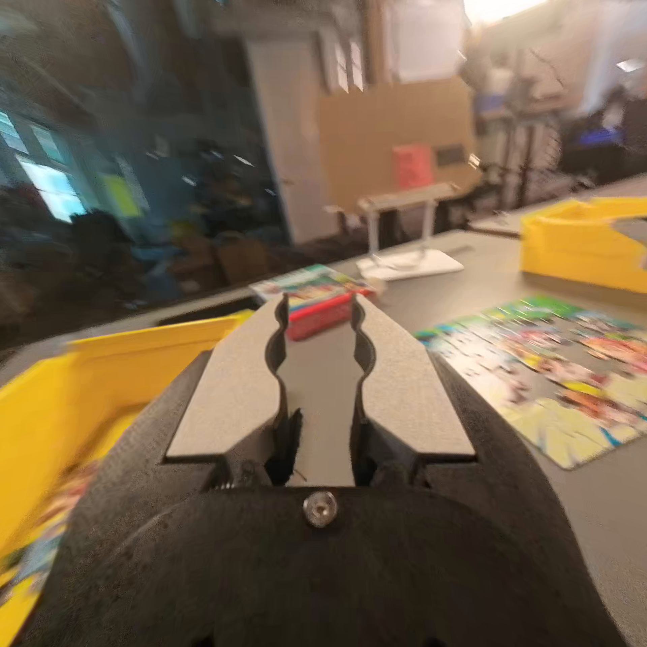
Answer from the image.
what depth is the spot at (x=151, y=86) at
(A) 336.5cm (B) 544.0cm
(A) 336.5cm
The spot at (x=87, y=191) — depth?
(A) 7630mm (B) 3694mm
(B) 3694mm
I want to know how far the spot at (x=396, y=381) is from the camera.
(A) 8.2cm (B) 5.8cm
(A) 8.2cm
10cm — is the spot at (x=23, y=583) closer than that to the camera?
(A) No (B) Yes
(A) No
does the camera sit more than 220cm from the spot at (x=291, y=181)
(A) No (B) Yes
(B) Yes
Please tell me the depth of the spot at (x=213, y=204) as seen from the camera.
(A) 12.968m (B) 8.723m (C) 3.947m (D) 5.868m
(C) 3.947m
